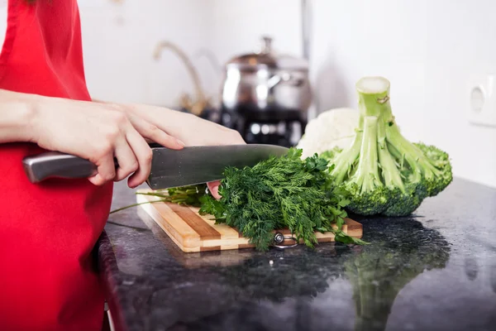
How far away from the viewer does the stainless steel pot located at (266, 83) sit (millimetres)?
1857
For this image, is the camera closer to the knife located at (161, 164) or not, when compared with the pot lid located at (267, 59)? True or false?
true
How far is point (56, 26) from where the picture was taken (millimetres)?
1076
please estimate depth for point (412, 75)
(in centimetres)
154.2
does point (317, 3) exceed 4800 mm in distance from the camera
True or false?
false
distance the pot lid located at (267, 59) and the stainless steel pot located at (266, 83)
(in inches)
2.2
